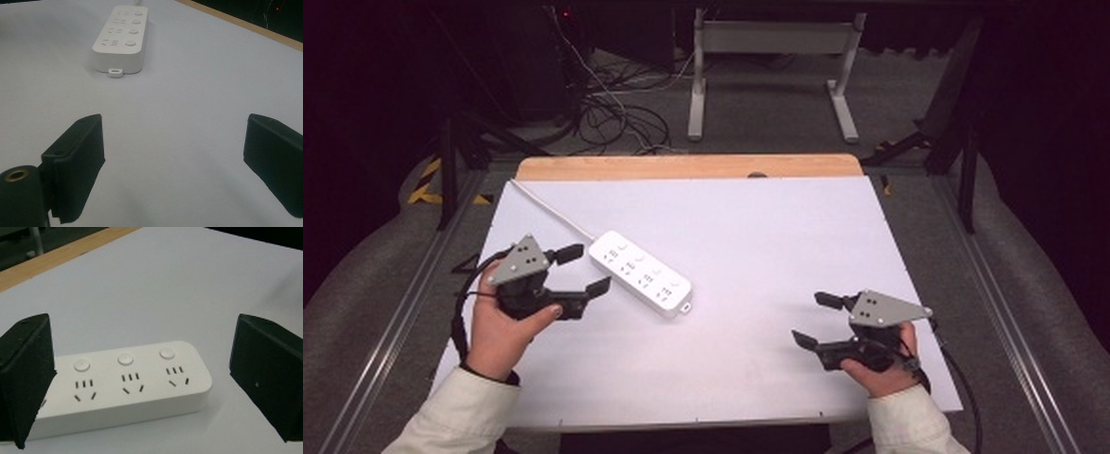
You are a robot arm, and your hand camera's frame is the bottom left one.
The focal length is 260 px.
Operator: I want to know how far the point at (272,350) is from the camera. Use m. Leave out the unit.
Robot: 0.091
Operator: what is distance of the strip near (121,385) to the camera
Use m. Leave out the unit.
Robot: 0.232
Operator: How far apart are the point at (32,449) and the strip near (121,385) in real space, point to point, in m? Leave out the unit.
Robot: 0.094
